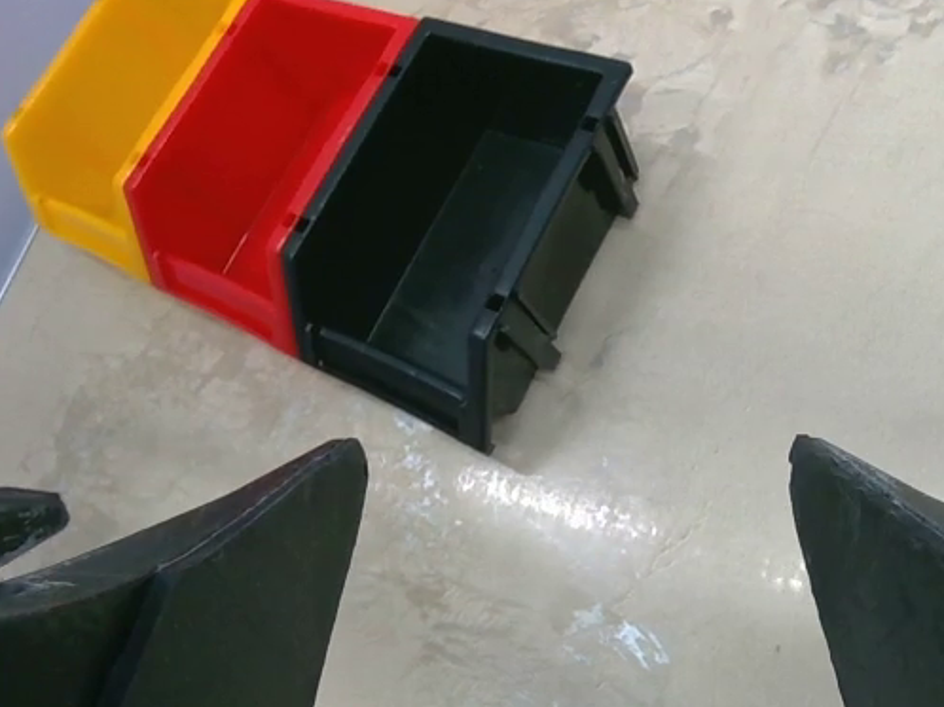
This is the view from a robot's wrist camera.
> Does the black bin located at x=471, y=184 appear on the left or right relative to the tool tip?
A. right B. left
B. left
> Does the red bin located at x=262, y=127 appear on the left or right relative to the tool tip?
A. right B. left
B. left
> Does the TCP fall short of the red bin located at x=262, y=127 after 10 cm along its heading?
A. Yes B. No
A. Yes
